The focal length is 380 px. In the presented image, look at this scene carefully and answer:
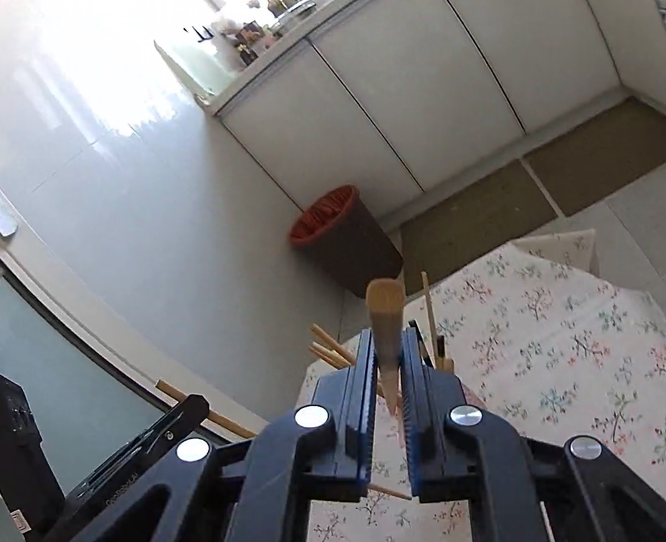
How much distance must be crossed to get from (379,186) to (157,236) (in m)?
0.764

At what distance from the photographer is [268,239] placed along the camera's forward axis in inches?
45.67

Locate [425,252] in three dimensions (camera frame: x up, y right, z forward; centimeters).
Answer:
(5.9, 29.5, 120.2)

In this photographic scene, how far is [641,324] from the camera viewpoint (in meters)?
0.346

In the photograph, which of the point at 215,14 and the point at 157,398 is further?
the point at 215,14

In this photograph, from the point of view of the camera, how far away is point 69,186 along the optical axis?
0.651 meters

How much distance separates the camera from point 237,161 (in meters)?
1.185

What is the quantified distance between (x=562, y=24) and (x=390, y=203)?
0.850 meters

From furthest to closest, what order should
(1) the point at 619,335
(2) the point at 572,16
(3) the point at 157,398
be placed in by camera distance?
(2) the point at 572,16 → (3) the point at 157,398 → (1) the point at 619,335

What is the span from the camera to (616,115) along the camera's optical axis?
3.088 feet

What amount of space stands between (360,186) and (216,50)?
847mm

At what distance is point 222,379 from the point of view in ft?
2.617

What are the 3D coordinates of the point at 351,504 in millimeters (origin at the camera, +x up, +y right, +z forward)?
(-330, 14, 473)

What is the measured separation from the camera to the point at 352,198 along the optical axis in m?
1.091

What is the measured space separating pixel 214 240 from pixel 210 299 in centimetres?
17.1

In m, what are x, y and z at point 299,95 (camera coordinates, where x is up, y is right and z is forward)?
(0.537, -0.115, 1.105)

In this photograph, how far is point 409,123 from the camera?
1123 millimetres

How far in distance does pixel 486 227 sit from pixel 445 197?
0.857 ft

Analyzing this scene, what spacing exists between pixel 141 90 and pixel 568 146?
1338 mm

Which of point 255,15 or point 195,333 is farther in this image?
point 255,15

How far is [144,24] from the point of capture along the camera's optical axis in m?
1.013

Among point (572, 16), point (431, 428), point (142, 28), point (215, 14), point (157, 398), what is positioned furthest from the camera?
point (215, 14)

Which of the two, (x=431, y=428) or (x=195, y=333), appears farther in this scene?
(x=195, y=333)
